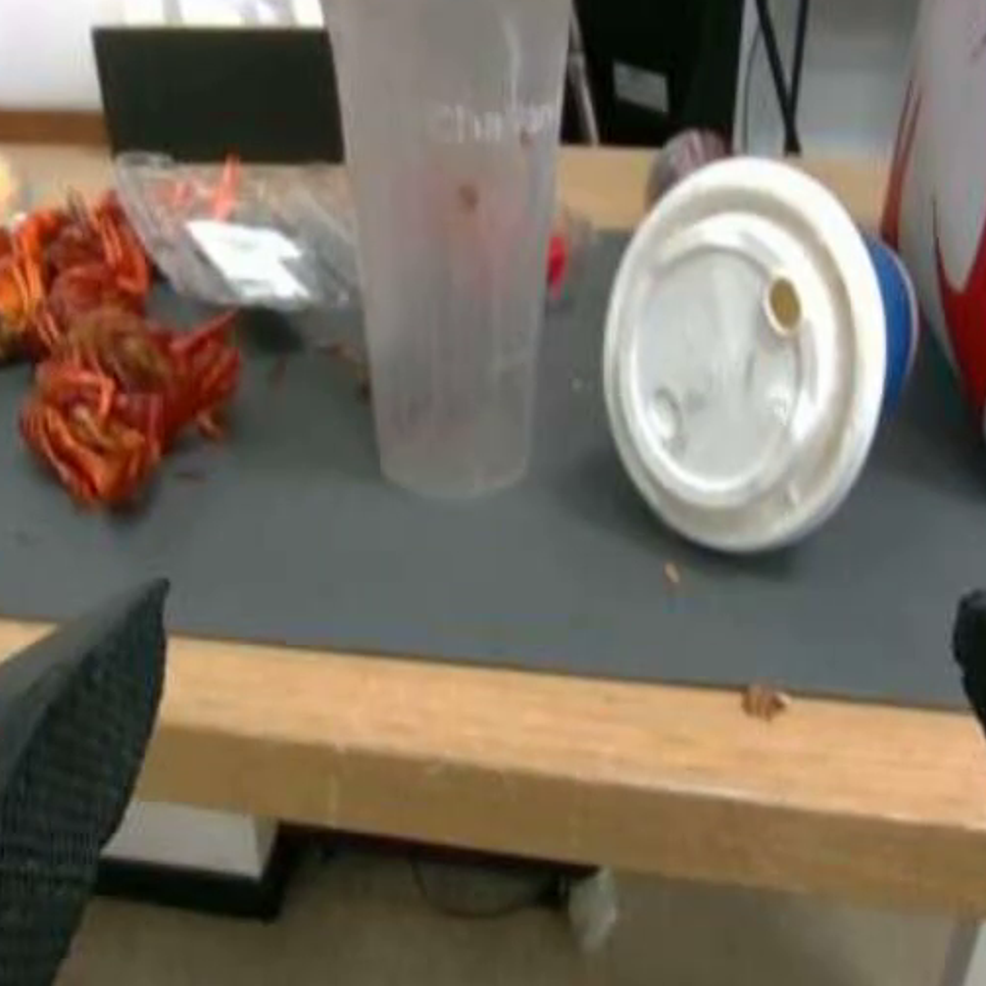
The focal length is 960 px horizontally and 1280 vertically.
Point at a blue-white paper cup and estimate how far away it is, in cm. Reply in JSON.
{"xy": [759, 324], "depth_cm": 27.8}
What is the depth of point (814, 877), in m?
0.231
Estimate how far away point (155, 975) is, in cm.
117.6
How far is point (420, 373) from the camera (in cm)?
32.4
